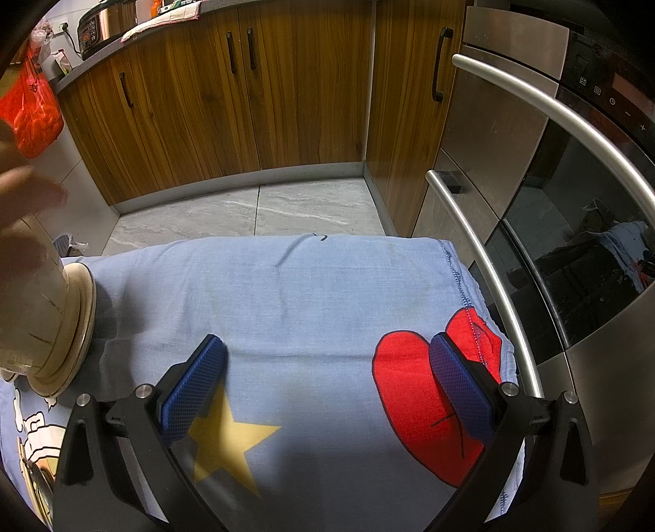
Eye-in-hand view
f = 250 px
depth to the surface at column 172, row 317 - 11.2 cm
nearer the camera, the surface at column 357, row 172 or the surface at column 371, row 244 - the surface at column 371, row 244
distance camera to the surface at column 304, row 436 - 8.6 cm
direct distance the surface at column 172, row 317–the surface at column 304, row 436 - 8.7 cm
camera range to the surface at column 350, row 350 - 10.8 cm
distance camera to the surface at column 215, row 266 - 12.9 cm
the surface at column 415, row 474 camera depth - 7.3 cm
